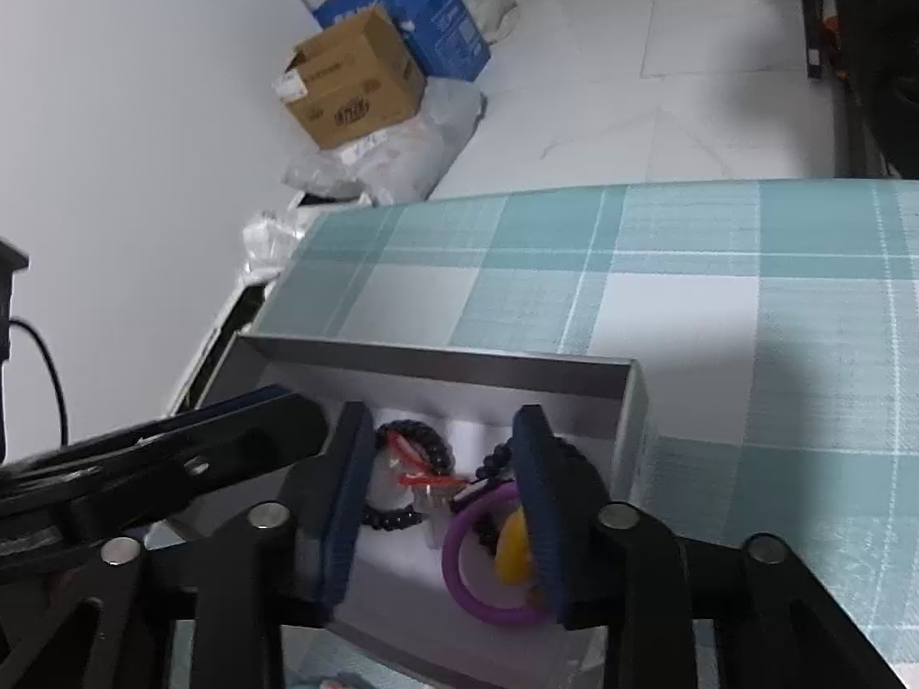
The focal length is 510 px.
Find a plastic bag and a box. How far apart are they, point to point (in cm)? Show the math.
Plastic bag: pixel (399, 163), depth ≈ 99.2 cm
Box: pixel (354, 81), depth ≈ 97.7 cm
Difference in the image plane ≈ 20.1 cm
Depth difference = 99.2 - 97.7 = 1.5 cm
Total distance = sqrt(difference in the image plane^2 + depth difference^2) = sqrt(20.1^2 + 1.5^2) = 20.2 cm
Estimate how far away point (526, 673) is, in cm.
13.2
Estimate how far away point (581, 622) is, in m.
0.06
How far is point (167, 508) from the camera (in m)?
0.10
